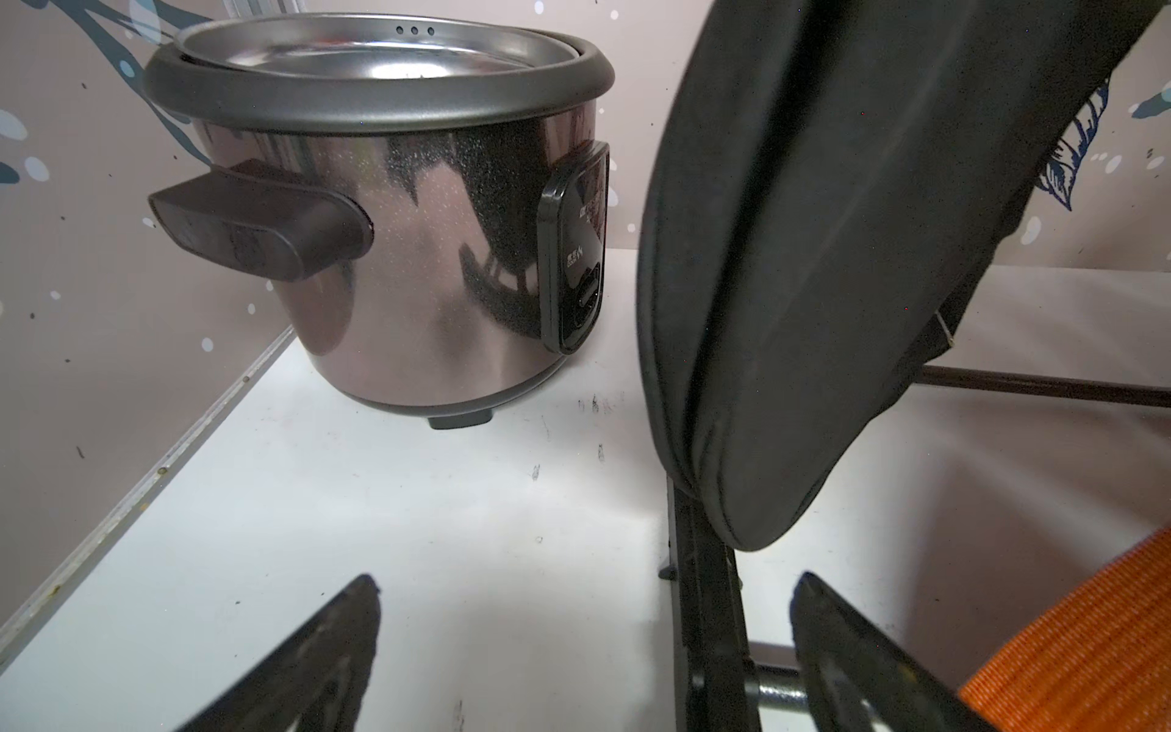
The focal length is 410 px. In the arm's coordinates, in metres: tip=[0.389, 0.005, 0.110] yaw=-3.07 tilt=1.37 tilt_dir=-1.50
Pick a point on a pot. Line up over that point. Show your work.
Pot: pixel (404, 184)
Where the gripper would land: (576, 718)
Error right in the picture: about -0.067 m
Error up in the picture: about 0.115 m
Picture right, in the arm's axes = (cos(yaw), sin(yaw)) = (cos(-3.07), sin(-3.07)) = (-0.997, -0.072)
Picture up, in the arm's axes = (-sin(yaw), cos(yaw)) = (0.072, -0.997)
Move = error right * picture right + error up * picture up = -0.067 * (-0.997, -0.072) + 0.115 * (0.072, -0.997) = (0.075, -0.110) m
Goal = tip + move = (0.389, 0.005) + (0.075, -0.110) = (0.464, -0.105) m
Length of the move = sqrt(0.075^2 + (-0.110)^2) = 0.133 m
Already lined up (within 0.02 m)? 0.133 >= 0.02, so no
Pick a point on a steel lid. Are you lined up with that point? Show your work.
Steel lid: pixel (530, 77)
Where the gripper would land: (576, 718)
Error right in the picture: about -0.021 m
Error up in the picture: about 0.143 m
Picture right, in the arm's axes = (cos(yaw), sin(yaw)) = (cos(-3.07), sin(-3.07)) = (-0.997, -0.072)
Picture up, in the arm's axes = (-sin(yaw), cos(yaw)) = (0.072, -0.997)
Move = error right * picture right + error up * picture up = -0.021 * (-0.997, -0.072) + 0.143 * (0.072, -0.997) = (0.031, -0.141) m
Goal = tip + move = (0.389, 0.005) + (0.031, -0.141) = (0.420, -0.136) m
Length of the move = sqrt(0.031^2 + (-0.141)^2) = 0.144 m
Lined up (within 0.02 m)? 0.144 >= 0.02, so no
